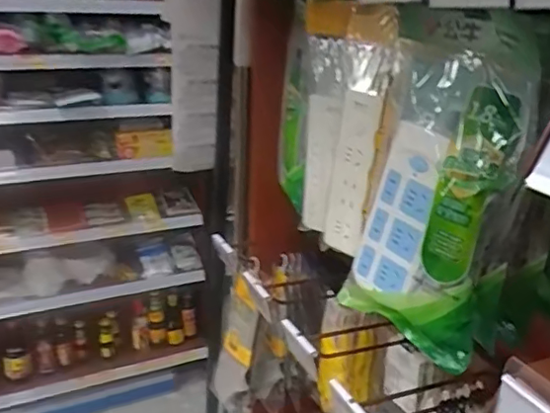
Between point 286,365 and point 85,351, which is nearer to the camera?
point 286,365

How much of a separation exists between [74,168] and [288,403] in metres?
1.68

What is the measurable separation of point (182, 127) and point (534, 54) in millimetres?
724

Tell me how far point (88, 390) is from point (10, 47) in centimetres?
153.0

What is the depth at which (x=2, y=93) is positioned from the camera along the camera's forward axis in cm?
225.5

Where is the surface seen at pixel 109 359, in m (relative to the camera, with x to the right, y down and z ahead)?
(-0.778, 0.718, 2.706)

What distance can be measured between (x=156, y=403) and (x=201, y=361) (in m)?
0.29

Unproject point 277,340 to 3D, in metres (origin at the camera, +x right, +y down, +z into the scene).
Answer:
(0.006, 0.234, 0.988)

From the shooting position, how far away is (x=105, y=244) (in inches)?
100.94

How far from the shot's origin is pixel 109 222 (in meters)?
2.56

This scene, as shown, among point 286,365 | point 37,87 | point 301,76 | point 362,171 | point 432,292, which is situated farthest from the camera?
point 37,87

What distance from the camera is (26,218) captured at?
2.41 metres

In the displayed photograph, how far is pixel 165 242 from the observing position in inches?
109.21

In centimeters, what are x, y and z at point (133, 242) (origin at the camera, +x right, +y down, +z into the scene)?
(-66.2, 17.0, 270.0)

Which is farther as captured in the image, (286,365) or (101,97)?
(101,97)

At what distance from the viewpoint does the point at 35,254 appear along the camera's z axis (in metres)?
2.50

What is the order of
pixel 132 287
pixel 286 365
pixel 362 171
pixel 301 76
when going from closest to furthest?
pixel 362 171 → pixel 301 76 → pixel 286 365 → pixel 132 287

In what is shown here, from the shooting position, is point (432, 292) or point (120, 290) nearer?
point (432, 292)

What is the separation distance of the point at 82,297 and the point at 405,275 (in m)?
2.27

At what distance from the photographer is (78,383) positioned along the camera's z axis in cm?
265.3

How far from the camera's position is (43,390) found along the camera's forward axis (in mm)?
2573

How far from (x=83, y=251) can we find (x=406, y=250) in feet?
7.23

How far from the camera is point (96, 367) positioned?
8.846ft
